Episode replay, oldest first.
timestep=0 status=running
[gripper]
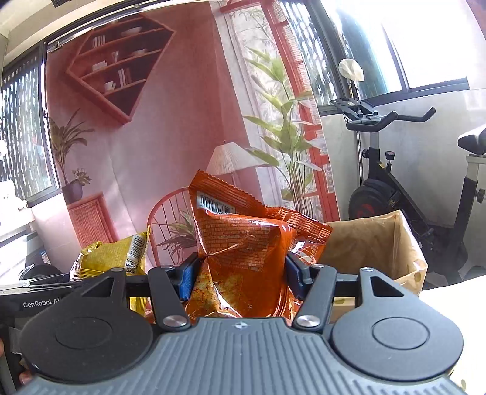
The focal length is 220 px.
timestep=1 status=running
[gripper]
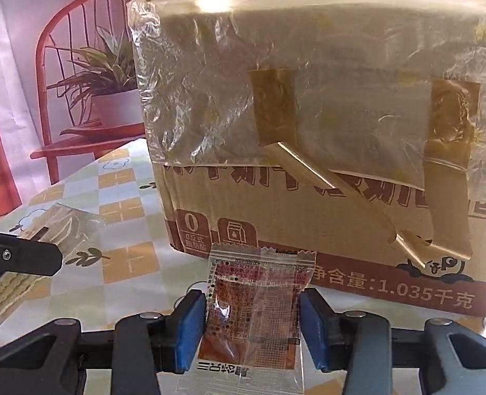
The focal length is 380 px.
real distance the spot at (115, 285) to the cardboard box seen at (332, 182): 21.1 cm.
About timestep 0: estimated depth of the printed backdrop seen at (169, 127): 83.6 cm.
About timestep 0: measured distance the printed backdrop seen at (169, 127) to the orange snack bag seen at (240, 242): 83.7 cm.
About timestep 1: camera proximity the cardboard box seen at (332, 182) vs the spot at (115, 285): The cardboard box seen at (332, 182).
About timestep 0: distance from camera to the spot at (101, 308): 5.5 cm.
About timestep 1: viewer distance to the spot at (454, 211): 21.5 cm.
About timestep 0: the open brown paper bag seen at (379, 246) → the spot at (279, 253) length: 32.5 cm.
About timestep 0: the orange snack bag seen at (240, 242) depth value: 11.2 cm.
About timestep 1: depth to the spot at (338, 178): 24.5 cm.
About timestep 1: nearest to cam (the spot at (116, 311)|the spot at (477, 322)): The spot at (477, 322).
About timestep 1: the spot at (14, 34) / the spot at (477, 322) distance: 95.0 cm.
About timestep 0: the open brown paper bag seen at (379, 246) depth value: 34.0 cm.
